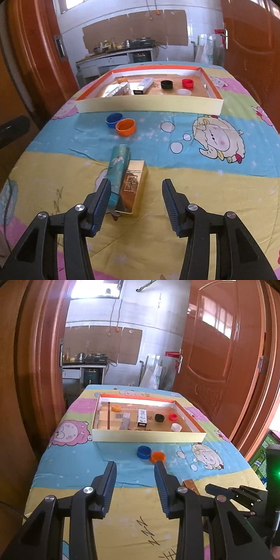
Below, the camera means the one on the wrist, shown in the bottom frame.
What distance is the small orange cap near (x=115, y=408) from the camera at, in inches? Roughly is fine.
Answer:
The camera is 16 in from the small orange cap near (x=115, y=408).
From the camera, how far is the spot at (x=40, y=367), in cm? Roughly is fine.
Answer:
Roughly 20 cm.
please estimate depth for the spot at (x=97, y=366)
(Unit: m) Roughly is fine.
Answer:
It's roughly 1.56 m from the lens.
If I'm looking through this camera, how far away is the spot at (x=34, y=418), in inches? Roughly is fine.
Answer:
Its depth is about 9 in.
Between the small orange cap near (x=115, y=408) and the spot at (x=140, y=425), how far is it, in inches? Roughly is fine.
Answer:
~4 in
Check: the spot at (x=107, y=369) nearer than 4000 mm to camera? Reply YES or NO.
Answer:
YES
